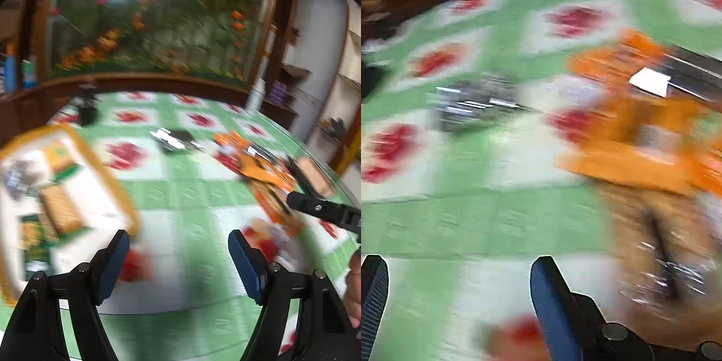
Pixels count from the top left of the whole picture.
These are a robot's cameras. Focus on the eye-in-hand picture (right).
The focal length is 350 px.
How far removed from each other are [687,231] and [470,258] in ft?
0.470

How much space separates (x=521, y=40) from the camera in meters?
0.424

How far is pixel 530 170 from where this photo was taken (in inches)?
10.76

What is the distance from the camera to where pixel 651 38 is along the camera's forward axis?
0.346m

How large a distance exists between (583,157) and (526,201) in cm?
5.9

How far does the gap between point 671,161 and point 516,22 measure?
0.362 m

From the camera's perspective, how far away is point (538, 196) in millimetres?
254

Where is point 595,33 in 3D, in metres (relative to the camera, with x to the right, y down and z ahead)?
(0.070, -0.170, 0.385)

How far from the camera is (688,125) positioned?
0.720 ft

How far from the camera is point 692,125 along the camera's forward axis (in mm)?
226

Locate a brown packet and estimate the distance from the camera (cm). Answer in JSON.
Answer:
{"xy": [660, 239], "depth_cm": 18.5}

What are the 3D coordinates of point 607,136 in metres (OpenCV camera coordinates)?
(0.044, -0.029, 0.226)

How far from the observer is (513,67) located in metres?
0.384

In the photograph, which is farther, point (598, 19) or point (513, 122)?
point (598, 19)

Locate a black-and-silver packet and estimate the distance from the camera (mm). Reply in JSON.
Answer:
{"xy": [477, 103], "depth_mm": 310}

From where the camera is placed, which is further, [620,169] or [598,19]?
[598,19]

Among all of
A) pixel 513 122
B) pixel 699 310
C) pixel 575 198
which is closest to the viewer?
pixel 699 310

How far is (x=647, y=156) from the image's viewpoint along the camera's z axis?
20.1 cm

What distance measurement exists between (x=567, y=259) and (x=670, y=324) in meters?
0.082
